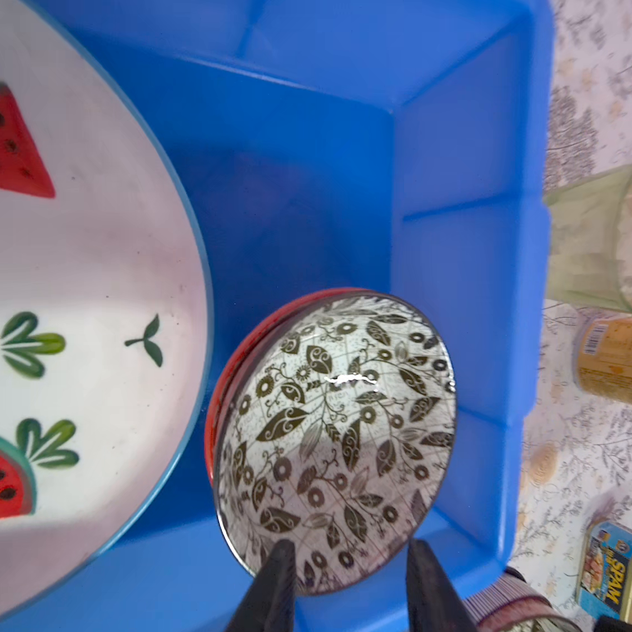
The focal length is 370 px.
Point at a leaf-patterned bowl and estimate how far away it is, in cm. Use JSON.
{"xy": [333, 409], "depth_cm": 20.2}
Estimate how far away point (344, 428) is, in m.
0.20
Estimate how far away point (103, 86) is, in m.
0.12
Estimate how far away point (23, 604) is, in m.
0.13
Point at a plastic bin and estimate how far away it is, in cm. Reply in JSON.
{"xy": [348, 123], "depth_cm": 21.1}
